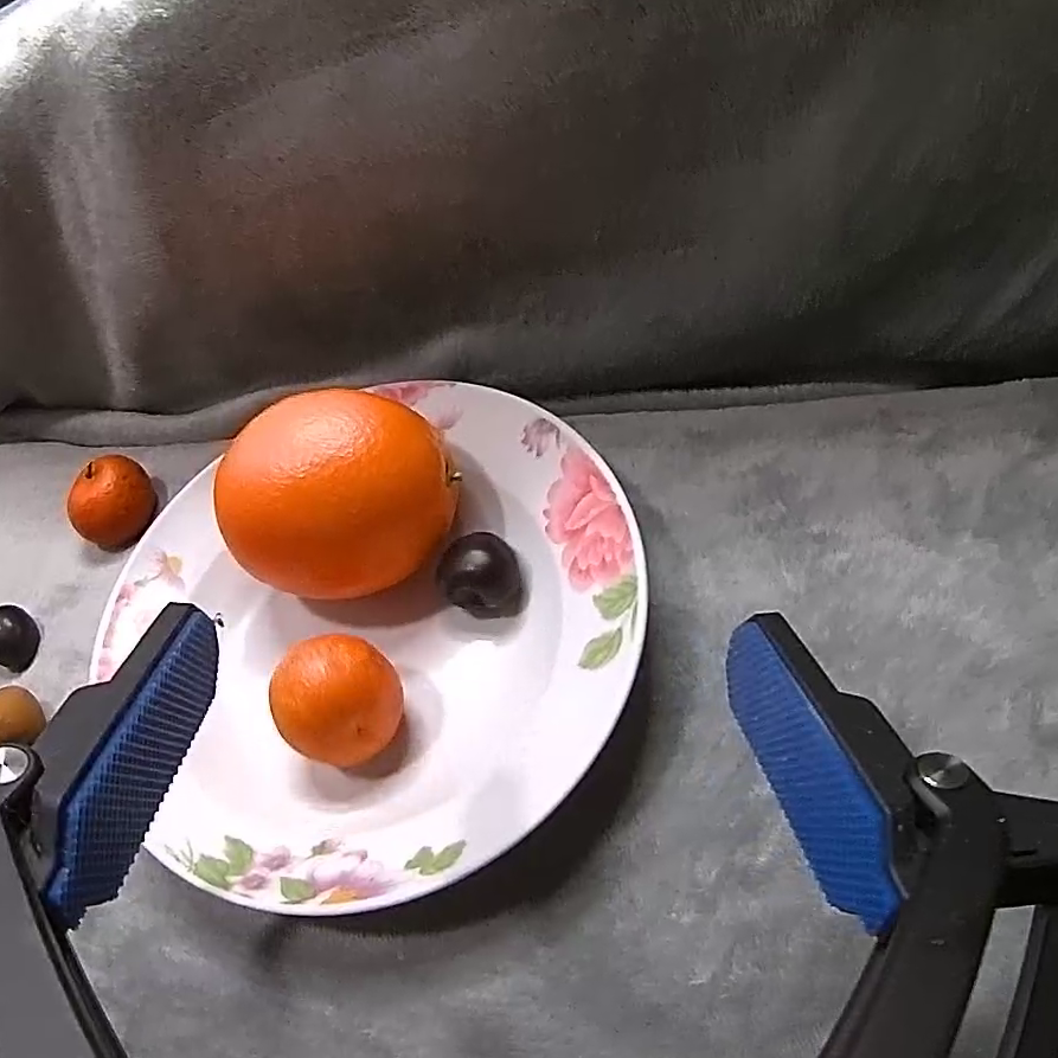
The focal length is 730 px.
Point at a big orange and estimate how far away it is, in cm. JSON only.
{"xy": [333, 493], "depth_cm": 19.6}
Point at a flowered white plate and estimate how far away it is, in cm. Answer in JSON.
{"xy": [511, 707], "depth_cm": 18.5}
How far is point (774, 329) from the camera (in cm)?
23.0
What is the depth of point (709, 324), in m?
0.237
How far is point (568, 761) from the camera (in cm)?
15.3
